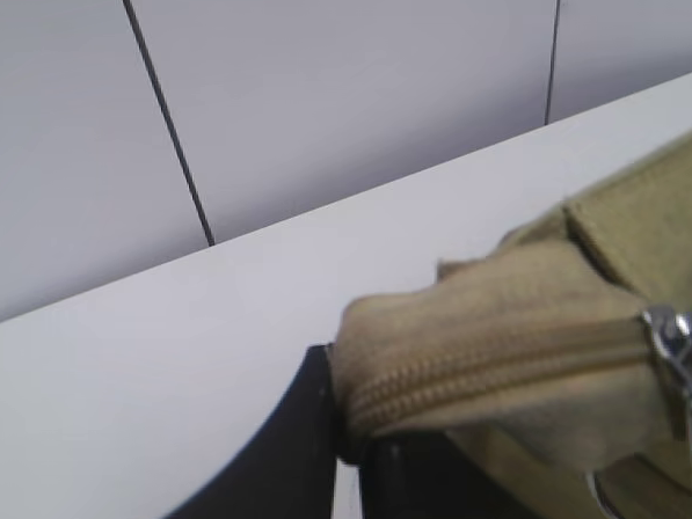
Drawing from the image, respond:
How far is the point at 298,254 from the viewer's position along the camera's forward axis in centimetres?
44.9

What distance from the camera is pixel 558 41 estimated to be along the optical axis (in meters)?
0.57

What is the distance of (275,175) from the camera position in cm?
50.7

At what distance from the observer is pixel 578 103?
0.63 metres

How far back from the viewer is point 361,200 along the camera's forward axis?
0.49 meters

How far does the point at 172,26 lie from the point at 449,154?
0.989ft

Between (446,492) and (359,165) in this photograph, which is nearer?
(446,492)

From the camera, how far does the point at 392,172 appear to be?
1.854 feet

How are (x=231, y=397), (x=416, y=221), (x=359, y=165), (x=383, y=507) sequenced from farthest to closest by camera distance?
(x=359, y=165), (x=416, y=221), (x=231, y=397), (x=383, y=507)

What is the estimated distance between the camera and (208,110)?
448 mm

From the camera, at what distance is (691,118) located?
0.53m

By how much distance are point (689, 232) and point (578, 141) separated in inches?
16.08

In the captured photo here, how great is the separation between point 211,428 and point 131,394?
0.212 ft

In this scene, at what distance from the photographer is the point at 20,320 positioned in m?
0.43

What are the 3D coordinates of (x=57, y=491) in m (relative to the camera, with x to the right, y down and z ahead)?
(-0.162, 0.130, 0.326)

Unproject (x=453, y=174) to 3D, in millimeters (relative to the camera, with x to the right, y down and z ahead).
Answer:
(96, -76, 505)

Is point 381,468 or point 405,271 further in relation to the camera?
point 405,271

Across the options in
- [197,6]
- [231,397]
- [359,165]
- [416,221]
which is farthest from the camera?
[359,165]

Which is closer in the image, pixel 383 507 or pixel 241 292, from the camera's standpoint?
pixel 383 507

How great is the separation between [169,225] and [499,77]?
34.7 centimetres

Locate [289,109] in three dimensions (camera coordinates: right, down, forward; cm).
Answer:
(-4.8, -12.8, 48.0)

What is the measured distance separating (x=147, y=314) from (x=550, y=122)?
46.3 centimetres

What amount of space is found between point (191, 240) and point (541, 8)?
39.3cm
